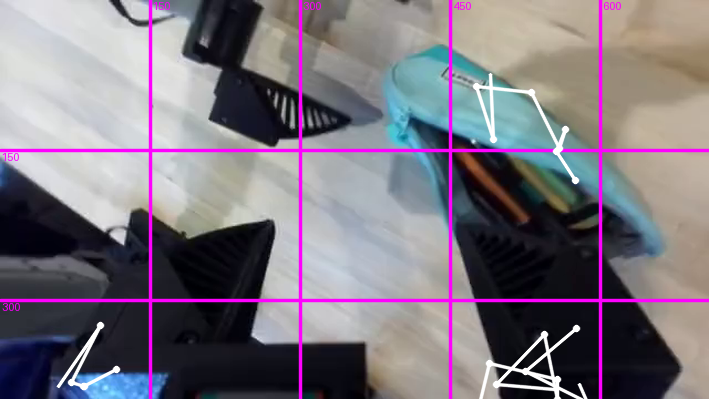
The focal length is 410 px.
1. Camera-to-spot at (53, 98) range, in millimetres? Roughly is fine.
541 mm.
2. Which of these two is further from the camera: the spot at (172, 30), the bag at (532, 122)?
The spot at (172, 30).
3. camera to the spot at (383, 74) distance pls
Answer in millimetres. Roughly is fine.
373 mm.
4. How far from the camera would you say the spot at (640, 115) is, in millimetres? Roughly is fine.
308 mm.
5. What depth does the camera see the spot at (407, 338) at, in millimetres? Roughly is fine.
429 mm.
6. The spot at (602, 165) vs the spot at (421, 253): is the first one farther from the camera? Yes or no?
No.
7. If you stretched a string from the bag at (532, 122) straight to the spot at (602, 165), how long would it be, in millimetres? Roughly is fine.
51 mm.
